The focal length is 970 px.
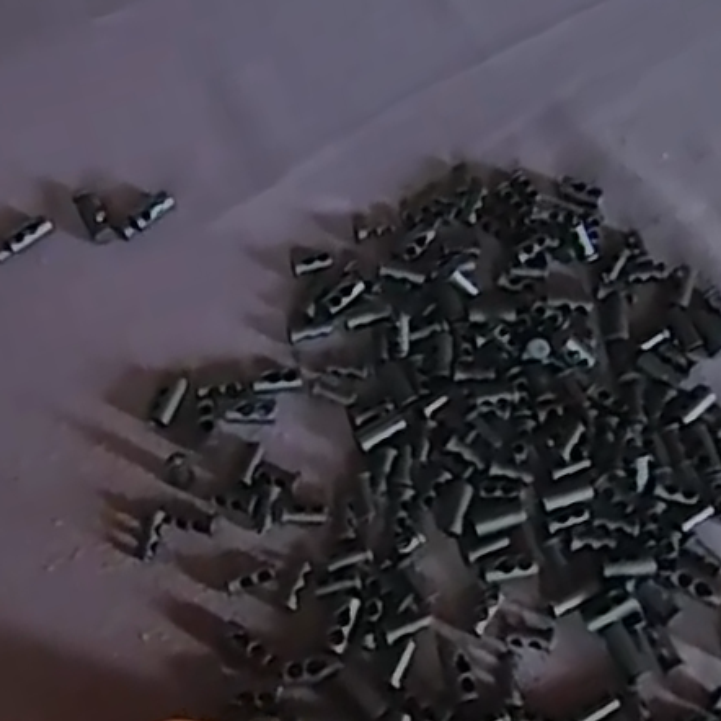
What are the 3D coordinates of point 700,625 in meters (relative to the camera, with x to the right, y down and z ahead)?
(0.110, 0.086, 0.312)

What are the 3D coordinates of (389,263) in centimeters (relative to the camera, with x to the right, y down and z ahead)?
(1.1, -3.8, 37.4)

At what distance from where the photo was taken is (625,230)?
388 mm

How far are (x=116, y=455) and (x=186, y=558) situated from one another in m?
0.046

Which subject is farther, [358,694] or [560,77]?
[560,77]

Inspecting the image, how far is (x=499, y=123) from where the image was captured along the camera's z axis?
414mm

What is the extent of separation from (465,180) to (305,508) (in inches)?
6.03

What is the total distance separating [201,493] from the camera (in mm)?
338

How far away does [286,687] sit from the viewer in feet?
0.987

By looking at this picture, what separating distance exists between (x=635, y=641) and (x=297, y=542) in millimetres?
114

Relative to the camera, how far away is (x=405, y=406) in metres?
0.346

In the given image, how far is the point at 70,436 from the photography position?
1.134 feet

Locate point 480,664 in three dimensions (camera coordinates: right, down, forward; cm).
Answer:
(3.8, 9.7, 31.0)

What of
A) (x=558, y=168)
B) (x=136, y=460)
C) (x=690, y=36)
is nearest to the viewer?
(x=136, y=460)

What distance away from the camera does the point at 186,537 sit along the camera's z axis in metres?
0.326

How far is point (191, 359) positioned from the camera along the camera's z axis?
1.179ft

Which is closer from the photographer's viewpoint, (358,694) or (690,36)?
(358,694)

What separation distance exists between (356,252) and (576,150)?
0.109 m

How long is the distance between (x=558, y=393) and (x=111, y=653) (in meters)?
0.174

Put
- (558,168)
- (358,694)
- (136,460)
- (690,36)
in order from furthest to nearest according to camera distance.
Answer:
(690,36), (558,168), (136,460), (358,694)

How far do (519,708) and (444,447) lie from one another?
3.45 inches

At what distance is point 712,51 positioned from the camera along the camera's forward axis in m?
0.443
